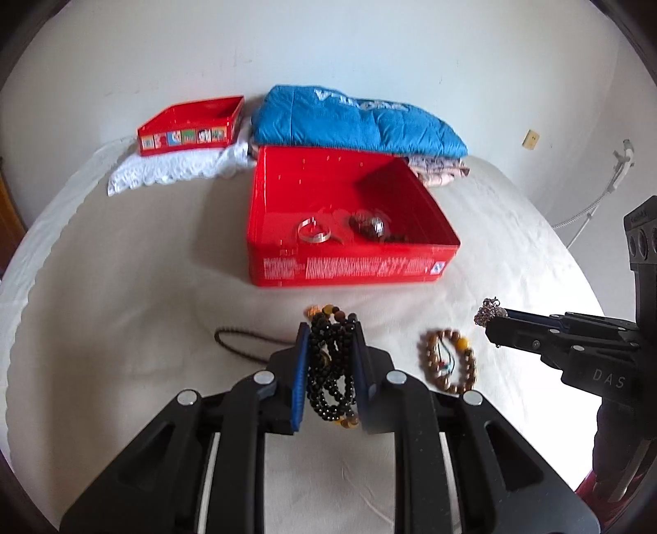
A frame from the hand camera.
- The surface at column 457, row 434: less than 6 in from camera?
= Yes
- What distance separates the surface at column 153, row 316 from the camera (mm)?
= 226
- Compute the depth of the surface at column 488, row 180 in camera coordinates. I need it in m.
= 0.627
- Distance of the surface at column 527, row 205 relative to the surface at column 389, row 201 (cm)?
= 55.3
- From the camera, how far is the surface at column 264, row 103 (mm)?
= 427
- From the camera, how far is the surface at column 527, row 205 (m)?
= 0.598
